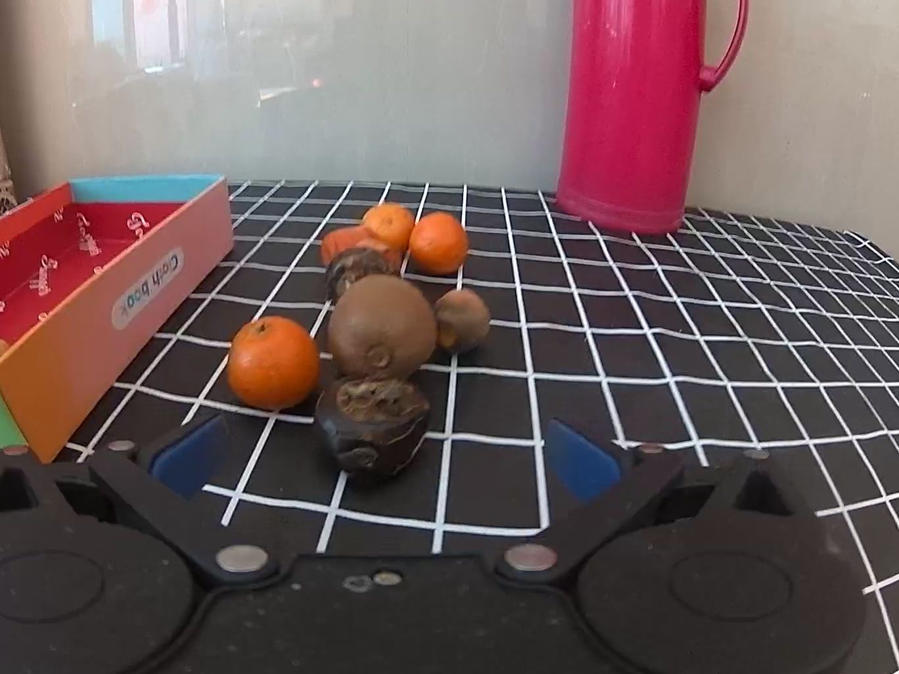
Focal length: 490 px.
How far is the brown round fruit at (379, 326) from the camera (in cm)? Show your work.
Real size ≈ 4.9 cm
Edges: (328, 326), (437, 326)
Size in pixels = 437 - 328 = 109 px
Distance = focal length × real size / size in pixels = 490 × 4.9 / 109 = 22.0 cm
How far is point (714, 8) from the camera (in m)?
0.372
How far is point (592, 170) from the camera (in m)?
0.400
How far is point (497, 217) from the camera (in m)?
0.419
